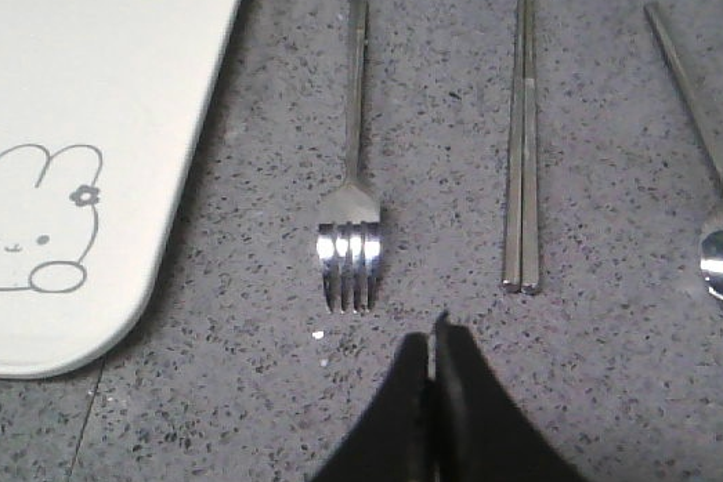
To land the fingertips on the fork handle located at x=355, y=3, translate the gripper 4.1 cm left, 4.0 cm up and 27.0 cm forward.
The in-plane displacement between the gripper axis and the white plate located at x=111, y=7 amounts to 16.4 cm left and 3.8 cm up.
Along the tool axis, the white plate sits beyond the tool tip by 26.0 cm.
